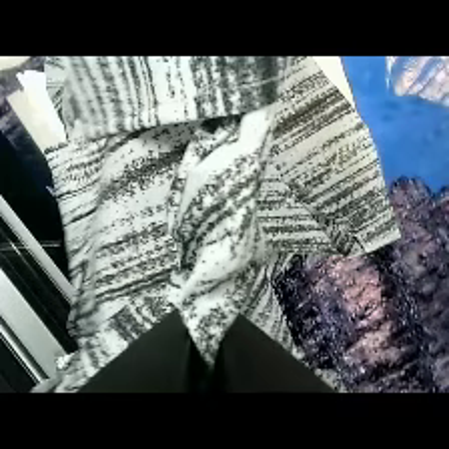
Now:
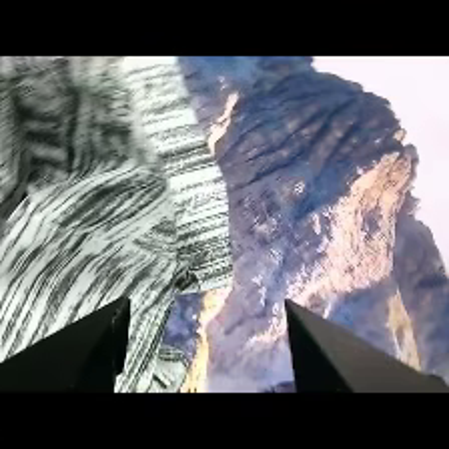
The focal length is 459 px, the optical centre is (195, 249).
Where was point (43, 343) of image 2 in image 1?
on the gripper
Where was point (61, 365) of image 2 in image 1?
on the gripper
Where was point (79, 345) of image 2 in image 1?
on the gripper
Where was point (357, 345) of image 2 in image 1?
on the gripper
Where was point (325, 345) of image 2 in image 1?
on the gripper
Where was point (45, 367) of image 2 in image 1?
on the gripper
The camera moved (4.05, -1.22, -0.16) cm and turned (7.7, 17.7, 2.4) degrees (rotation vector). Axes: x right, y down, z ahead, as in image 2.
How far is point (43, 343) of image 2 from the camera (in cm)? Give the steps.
In image 1: it moves with the camera, so can't triangulate
Estimated depth ≈ 11.0 cm
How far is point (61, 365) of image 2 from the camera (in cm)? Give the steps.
In image 1: it moves with the camera, so can't triangulate
Estimated depth ≈ 10.3 cm
